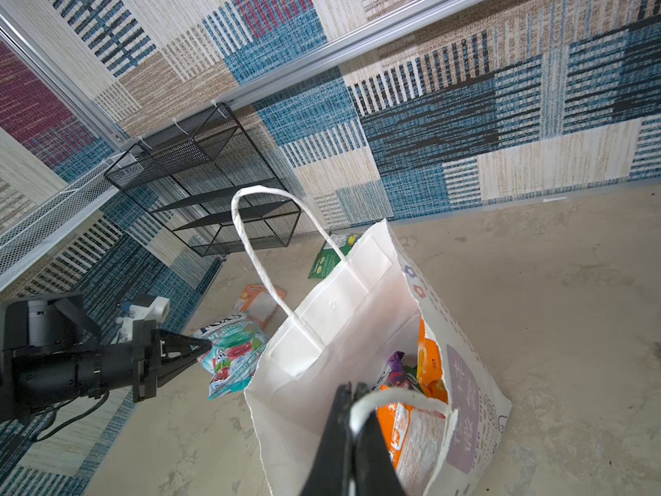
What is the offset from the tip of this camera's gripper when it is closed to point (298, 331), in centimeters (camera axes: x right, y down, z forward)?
(-3.7, 2.9, 19.1)

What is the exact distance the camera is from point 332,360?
299mm

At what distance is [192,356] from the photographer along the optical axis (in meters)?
0.445

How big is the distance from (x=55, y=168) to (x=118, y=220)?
6.22 inches

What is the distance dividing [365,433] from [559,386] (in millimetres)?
421

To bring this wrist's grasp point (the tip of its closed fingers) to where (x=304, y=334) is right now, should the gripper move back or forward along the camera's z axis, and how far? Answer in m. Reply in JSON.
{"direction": "forward", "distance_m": 0.191}

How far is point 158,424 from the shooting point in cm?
63.4

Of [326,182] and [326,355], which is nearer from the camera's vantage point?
[326,355]

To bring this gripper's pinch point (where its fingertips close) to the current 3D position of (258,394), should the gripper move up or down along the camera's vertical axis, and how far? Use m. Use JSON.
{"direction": "down", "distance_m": 0.081}

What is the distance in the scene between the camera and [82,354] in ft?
1.275

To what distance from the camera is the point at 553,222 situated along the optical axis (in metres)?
0.494

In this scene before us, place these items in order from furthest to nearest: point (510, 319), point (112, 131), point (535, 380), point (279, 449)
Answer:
point (112, 131), point (510, 319), point (535, 380), point (279, 449)

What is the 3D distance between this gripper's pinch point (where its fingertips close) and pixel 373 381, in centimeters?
27.0

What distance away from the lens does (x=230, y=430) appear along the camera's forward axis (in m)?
0.540

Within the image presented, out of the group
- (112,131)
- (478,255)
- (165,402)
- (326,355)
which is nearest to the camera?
(326,355)

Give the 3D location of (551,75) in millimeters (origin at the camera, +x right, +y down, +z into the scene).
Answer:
(364, -265, 428)

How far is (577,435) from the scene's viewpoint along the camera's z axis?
0.312 m

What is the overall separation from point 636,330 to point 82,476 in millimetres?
1092

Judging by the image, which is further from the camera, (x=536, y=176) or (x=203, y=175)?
(x=203, y=175)

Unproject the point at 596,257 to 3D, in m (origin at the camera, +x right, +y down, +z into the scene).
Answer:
(0.435, 0.014, 0.423)

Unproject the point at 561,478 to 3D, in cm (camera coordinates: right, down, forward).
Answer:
(26.1, 24.4, 29.8)

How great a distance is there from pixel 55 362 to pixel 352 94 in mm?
590

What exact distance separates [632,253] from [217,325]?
0.689 meters

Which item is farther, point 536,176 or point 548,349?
point 536,176

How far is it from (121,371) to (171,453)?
284 mm

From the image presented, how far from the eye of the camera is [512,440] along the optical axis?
33.7cm

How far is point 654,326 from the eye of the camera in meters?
0.337
